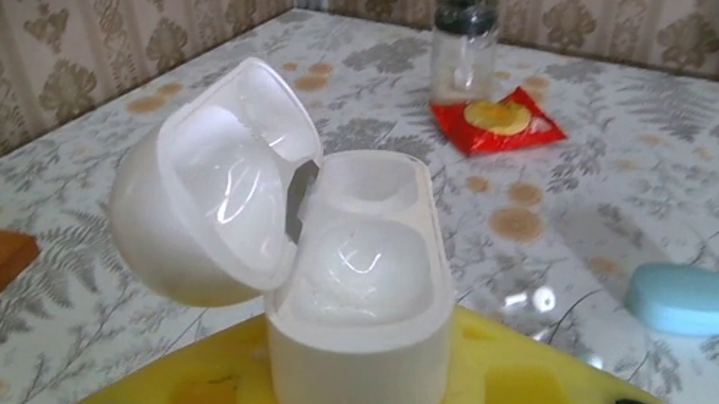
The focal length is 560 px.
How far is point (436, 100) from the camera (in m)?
0.579
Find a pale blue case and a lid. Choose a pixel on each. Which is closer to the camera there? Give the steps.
Pale blue case: at (687, 300), depth ≈ 32.6 cm
Lid: at (210, 191), depth ≈ 5.9 cm
Compare the depths: 5.9 < 32.6
Closer to the camera: lid
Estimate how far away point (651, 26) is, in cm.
68.7
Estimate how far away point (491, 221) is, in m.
0.430
